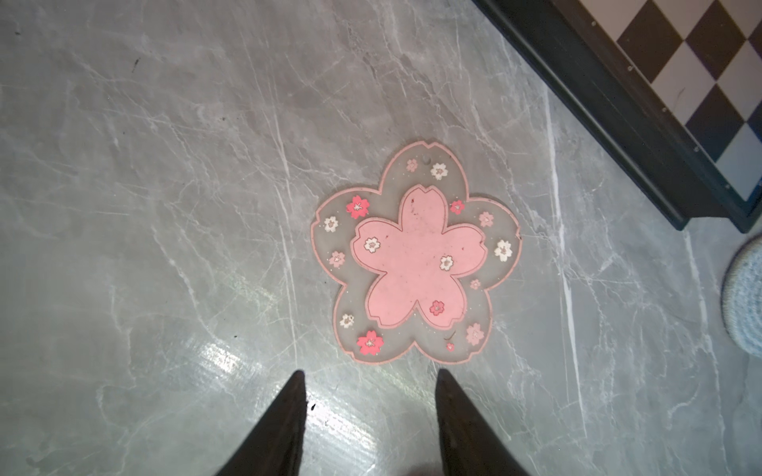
### Judging by the image, how wide do you think the flower coaster is? A rough figure will do.
~15cm

